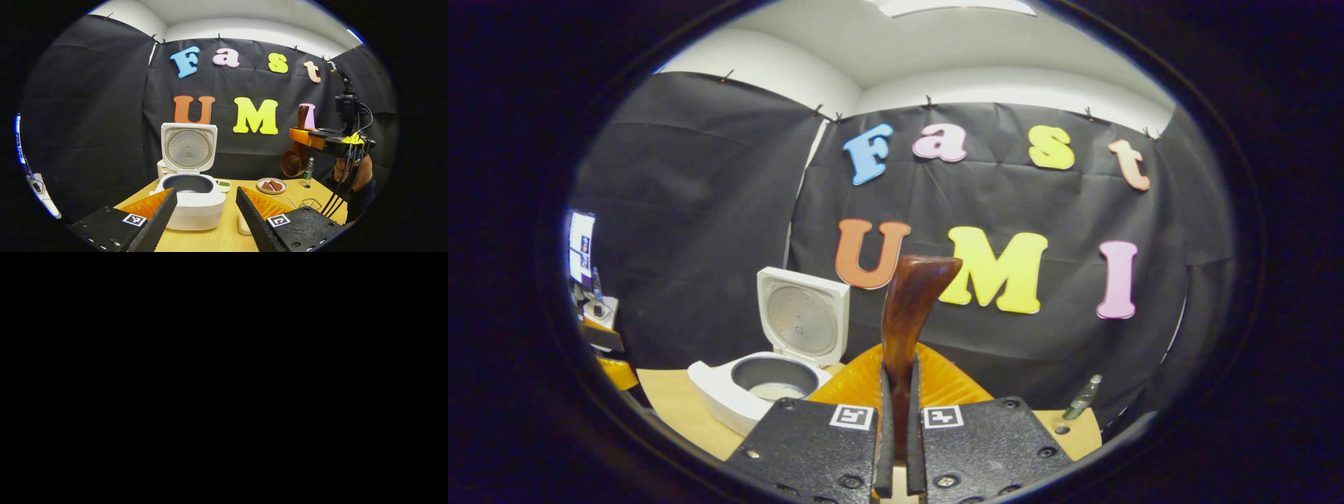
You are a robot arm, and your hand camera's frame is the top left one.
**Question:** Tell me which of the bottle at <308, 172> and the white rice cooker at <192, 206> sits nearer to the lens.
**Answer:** white rice cooker

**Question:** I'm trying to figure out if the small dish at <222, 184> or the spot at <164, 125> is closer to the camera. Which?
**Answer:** spot at <164, 125>

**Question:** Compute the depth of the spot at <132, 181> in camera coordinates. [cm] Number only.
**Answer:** 69.5

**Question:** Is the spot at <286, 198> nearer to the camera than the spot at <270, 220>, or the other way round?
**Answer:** spot at <270, 220>

